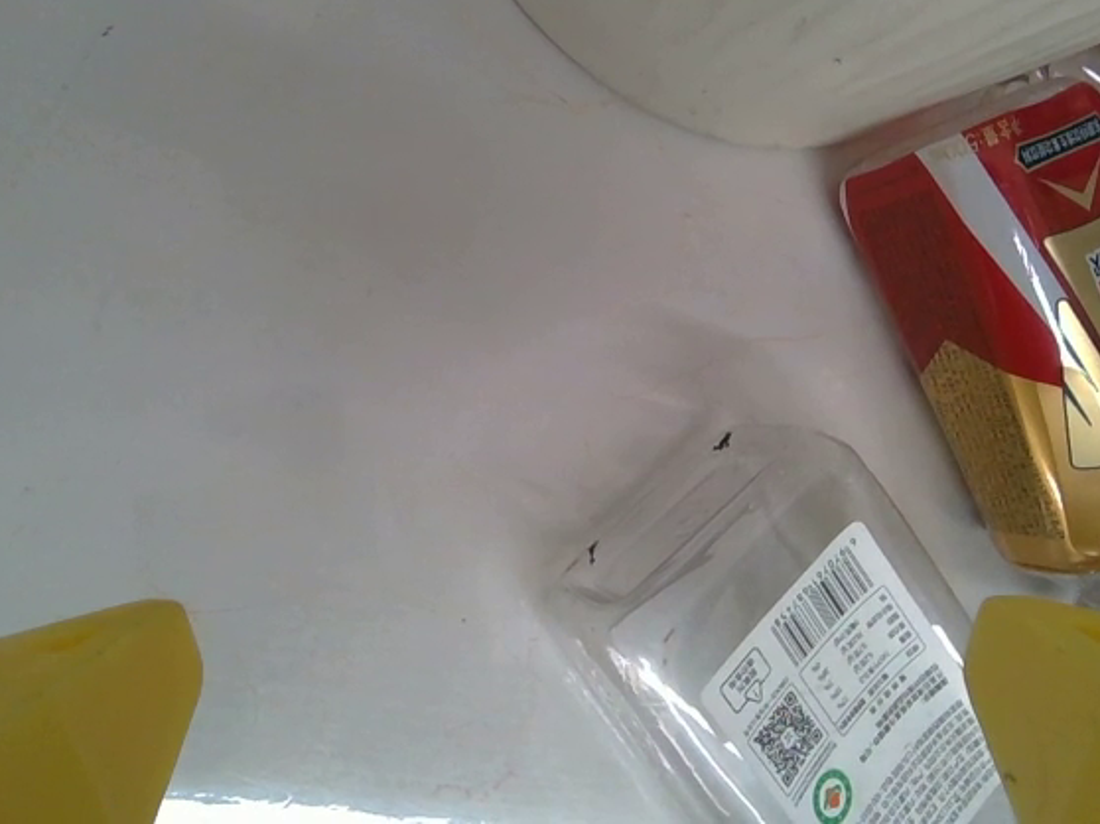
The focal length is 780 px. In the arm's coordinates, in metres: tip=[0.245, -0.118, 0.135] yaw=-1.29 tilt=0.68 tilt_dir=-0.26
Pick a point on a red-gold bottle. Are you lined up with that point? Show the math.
Red-gold bottle: pixel (1043, 332)
Spot straight below the gripper: (408, 536)
Gap right in the image ≈ 0.164 m
Gap up in the image ≈ 0.052 m
Image right, in the arm's axes = (cos(yaw), sin(yaw)) = (cos(-1.29), sin(-1.29)) = (0.277, -0.961)
Image up, in the arm's axes = (-sin(yaw), cos(yaw)) = (0.961, 0.277)
Move = gap right · image right + gap up · image up = 0.164 · (0.277, -0.961) + 0.052 · (0.961, 0.277) = (0.095, -0.143) m
New position = tip + move = (0.245, -0.118) + (0.095, -0.143) = (0.340, -0.261) m
Length of the move = √(0.095² + (-0.143)²) = 0.172 m
Lined up (within 0.02 m)? 0.172 ≥ 0.02, so no
